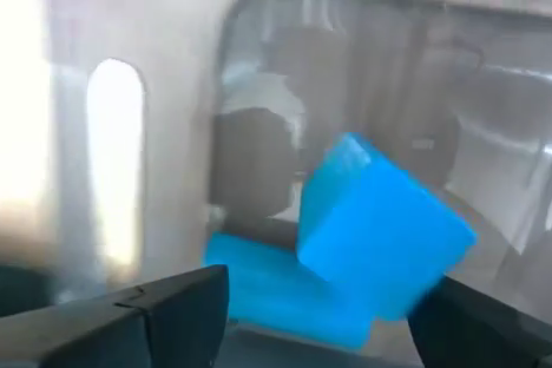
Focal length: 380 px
fingertips to the blue block at x=385, y=237, full move in tool frame pls

Estimate: 1.2cm to the right, 2.4cm up and 2.2cm back.

